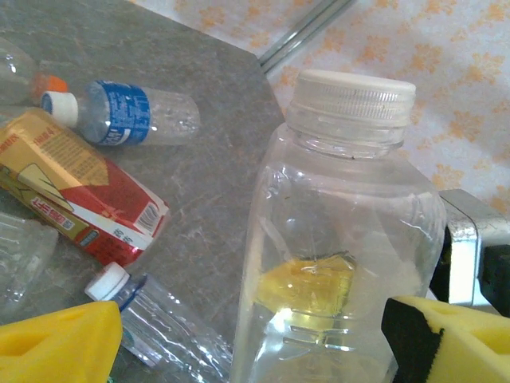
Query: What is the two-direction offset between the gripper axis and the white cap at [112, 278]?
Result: 0.113 m left / 0.098 m down
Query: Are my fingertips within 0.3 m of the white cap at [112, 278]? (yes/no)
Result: yes
